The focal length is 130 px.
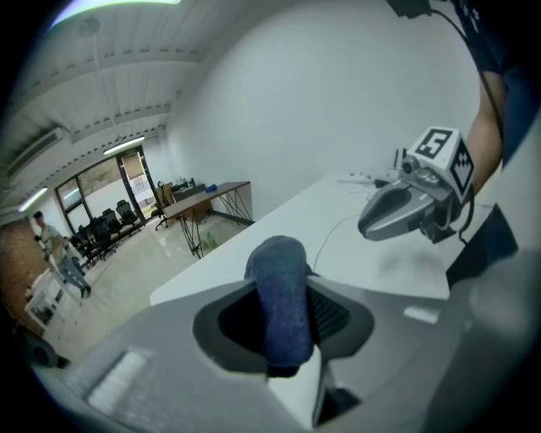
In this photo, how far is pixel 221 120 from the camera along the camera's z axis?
136.0 centimetres

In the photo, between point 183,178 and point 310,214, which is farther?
point 183,178

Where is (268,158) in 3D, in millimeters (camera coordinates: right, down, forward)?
(-78, -574, 1252)

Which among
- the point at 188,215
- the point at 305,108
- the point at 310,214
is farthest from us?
the point at 188,215

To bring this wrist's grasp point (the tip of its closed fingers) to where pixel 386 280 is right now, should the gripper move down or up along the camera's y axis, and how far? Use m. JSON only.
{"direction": "down", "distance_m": 0.078}

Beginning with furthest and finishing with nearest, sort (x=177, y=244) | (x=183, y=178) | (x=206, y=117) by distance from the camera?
(x=183, y=178) > (x=177, y=244) > (x=206, y=117)

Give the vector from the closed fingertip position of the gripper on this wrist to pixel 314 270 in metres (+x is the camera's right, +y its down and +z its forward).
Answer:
(0.077, 0.070, 0.150)

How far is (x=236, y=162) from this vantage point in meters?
1.547

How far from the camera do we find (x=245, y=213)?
1913 mm

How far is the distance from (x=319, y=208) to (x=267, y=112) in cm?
108.6

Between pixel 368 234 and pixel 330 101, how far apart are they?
1027mm

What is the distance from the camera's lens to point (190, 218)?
258.0 cm

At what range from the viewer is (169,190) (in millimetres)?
2877

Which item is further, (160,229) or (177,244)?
(160,229)

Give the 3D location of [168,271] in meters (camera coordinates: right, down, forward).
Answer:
(-1.475, 0.786, 1.361)

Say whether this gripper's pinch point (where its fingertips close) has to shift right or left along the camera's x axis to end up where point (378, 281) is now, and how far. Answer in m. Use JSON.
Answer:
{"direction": "right", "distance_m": 0.193}

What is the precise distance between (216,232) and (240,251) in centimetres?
192.1

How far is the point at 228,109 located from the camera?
122.1 cm

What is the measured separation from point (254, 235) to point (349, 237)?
0.981 feet

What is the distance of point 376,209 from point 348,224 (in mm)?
231

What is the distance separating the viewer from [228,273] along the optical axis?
11.70 inches

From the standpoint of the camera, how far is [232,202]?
6.564 feet

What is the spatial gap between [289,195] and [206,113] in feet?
5.726

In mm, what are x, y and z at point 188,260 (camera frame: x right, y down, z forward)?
(-1226, 650, 1537)

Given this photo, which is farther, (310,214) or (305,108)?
(305,108)

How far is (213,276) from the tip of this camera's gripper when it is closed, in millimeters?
274

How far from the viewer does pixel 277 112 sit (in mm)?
961
